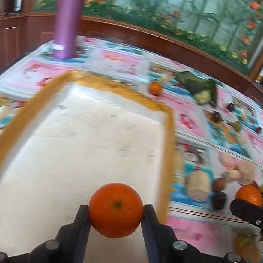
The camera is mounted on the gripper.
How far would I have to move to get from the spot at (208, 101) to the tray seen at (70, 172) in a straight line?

~394 mm.

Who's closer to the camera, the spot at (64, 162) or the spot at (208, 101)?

The spot at (64, 162).

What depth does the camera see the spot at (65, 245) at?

~67 mm.

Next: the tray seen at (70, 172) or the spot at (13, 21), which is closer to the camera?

The tray seen at (70, 172).

